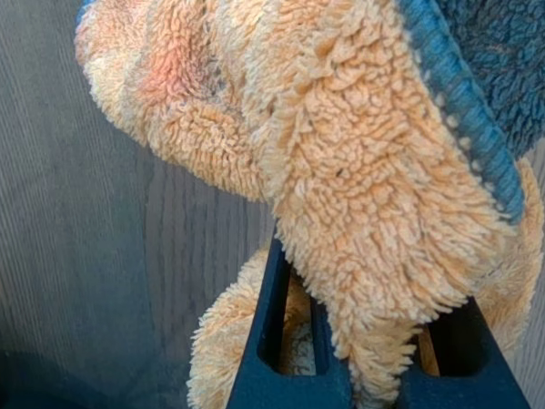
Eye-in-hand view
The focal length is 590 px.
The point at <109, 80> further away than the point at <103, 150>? No.
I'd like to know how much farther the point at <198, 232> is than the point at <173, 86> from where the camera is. 12.2 inches.
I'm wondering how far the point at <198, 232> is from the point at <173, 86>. 12.5 inches.
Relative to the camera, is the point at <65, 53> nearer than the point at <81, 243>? Yes.
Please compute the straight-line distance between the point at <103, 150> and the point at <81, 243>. 3.2 inches.
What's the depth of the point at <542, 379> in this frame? 18.0 inches.
